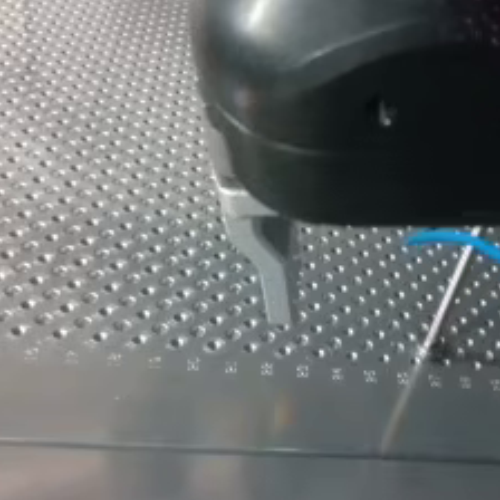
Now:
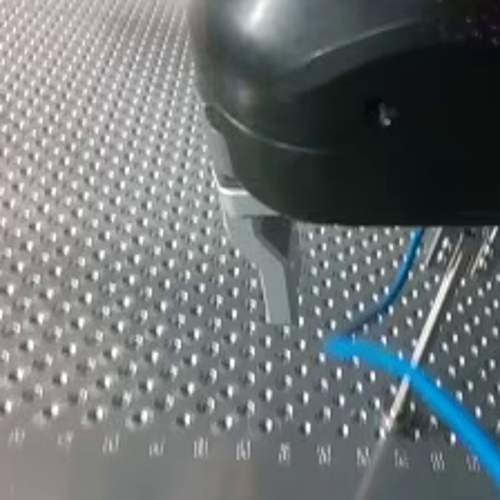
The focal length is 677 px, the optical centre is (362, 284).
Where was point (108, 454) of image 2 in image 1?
[191, 373]
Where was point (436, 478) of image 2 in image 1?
[466, 395]
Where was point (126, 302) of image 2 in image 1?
[190, 251]
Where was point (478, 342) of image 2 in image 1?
[497, 288]
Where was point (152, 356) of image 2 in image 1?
[218, 296]
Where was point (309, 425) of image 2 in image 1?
[355, 353]
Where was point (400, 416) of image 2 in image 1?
[433, 347]
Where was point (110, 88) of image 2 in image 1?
[151, 62]
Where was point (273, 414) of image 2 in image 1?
[324, 344]
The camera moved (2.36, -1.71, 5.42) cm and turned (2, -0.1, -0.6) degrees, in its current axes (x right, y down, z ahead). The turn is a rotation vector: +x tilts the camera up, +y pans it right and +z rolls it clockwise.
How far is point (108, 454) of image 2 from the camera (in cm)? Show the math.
Same point in image 1: (191, 373)
Lens distortion: small
Corrected for the turn = (191, 373) rotated by (-2, 0.1, 0.6) degrees = (190, 395)
Disparity in x = 190 − 108 = 82 px
Pixels from centre = 190 − 362 = -172 px
Depth = (focal length × move right − pixels from centre × move ahead) ÷ disparity = (677 × 2.36 − (-172) × 5.42) ÷ 82 = (1597.72 − (-932.24)) ÷ 82 = 2529.96 ÷ 82 = 30.9 cm
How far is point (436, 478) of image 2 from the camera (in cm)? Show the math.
Same point in image 1: (466, 395)
Lens distortion: small
Corrected for the turn = (466, 395) rotated by (-2, 0.1, 0.6) degrees = (467, 421)
Disparity in y = 421 − 478 = -57 px
Pixels from centre = 421 − 284 = 137 px
Depth = (focal length × move down − pixels from centre × move ahead) ÷ disparity = (677 × (-1.71) − 137 × 5.42) ÷ (-57) = (-1157.67 − 742.54) ÷ (-57) = -1900.21 ÷ (-57) = 33.3 cm
